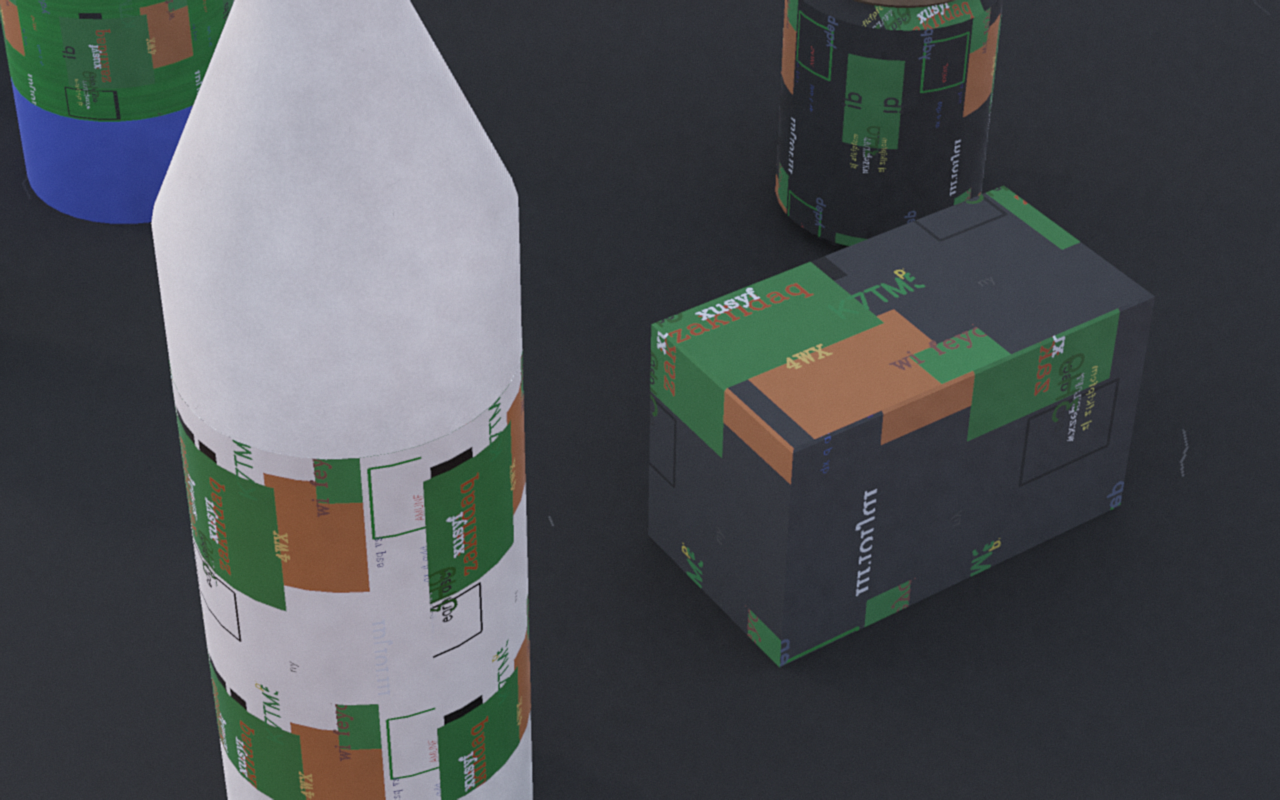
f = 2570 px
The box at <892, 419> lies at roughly six hundred sixty-two millimetres from the camera.
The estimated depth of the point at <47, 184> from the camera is eight hundred fifty-six millimetres.
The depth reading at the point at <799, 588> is six hundred seventy-nine millimetres.
